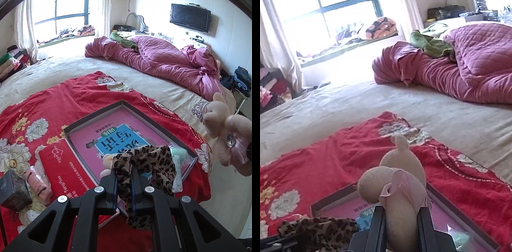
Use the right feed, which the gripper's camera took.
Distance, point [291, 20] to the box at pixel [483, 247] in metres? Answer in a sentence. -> The direct distance between point [291, 20] and the box at pixel [483, 247] works out to 3.836m.
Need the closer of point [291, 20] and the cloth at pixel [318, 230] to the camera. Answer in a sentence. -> In this photo, of point [291, 20] and the cloth at pixel [318, 230], the one closer to the camera is the cloth at pixel [318, 230].
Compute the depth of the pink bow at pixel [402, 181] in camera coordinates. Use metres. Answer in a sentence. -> Measured from the camera, the pink bow at pixel [402, 181] is 0.120m away.
